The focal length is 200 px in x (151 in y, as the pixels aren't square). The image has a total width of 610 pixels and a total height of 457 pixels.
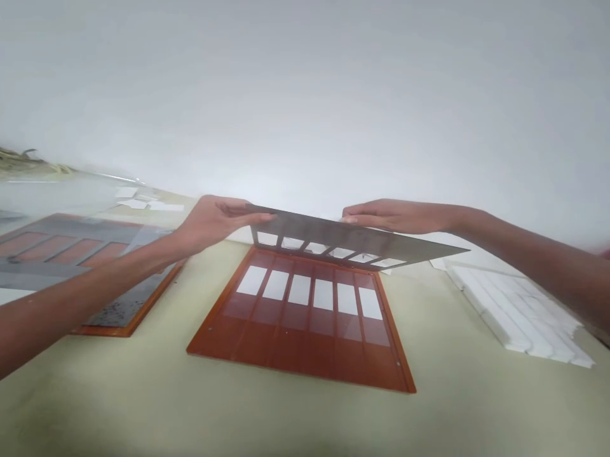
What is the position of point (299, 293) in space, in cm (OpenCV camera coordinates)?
(-1.0, 16.0, 37.2)

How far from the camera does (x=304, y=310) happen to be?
13.46 inches

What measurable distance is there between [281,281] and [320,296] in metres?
0.082

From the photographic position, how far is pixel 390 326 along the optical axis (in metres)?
0.354

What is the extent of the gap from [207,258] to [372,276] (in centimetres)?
36.6

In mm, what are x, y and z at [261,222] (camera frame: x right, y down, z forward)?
(-55, -11, 252)

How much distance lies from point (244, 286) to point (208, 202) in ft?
0.707

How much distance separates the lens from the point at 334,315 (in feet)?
1.145

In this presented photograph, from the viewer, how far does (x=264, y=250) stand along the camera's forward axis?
1.482ft

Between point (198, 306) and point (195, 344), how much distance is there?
6.9 cm

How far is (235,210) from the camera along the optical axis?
0.898ft

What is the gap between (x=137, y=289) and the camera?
30.6cm

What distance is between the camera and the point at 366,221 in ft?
0.802

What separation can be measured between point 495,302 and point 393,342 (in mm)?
319

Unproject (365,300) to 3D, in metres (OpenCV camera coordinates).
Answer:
(0.115, 0.185, 0.394)

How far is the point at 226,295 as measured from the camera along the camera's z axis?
1.093 feet

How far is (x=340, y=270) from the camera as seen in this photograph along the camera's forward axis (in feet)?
1.499

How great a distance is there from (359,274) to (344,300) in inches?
4.05
